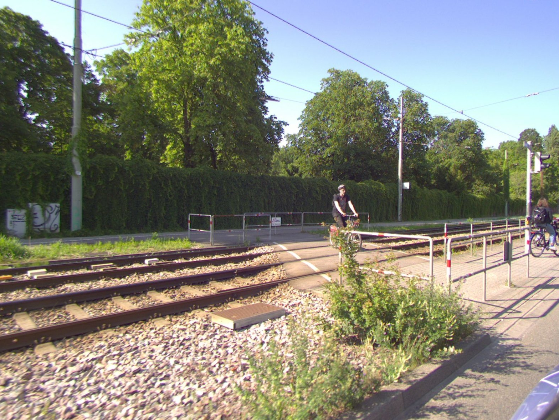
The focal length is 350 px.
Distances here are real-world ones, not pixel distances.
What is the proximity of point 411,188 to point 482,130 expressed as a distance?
27163mm

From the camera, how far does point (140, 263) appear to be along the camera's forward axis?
912 centimetres

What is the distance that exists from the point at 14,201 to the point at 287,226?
1327 centimetres

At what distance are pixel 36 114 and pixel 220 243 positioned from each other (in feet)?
48.4

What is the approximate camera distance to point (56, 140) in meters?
20.6

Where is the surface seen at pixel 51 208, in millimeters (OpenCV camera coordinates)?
(-8393, -52, 12768)

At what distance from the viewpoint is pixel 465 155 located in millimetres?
48959

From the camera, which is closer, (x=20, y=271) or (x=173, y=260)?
(x=20, y=271)

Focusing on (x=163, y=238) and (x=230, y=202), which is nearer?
(x=163, y=238)

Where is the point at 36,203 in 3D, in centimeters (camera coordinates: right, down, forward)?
(-872, -23, 1244)

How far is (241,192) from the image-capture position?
62.5ft

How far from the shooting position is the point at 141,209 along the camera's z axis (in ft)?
50.4

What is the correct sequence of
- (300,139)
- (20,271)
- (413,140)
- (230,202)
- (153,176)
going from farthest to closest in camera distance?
(300,139) > (413,140) > (230,202) > (153,176) > (20,271)

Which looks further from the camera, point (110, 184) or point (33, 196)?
point (110, 184)

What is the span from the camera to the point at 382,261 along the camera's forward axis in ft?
29.2

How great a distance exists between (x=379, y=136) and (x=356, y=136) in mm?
3166

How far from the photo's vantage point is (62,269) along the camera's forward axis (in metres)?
7.93

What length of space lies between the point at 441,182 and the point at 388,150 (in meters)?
10.8

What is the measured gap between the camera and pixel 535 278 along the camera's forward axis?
7639 millimetres

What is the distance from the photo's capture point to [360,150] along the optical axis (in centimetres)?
3374

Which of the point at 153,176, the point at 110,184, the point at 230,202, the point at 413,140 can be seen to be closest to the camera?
the point at 110,184

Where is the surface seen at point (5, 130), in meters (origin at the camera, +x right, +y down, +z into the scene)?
(-11.13, -3.10, 13.98)

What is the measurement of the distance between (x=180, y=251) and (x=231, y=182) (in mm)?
8122
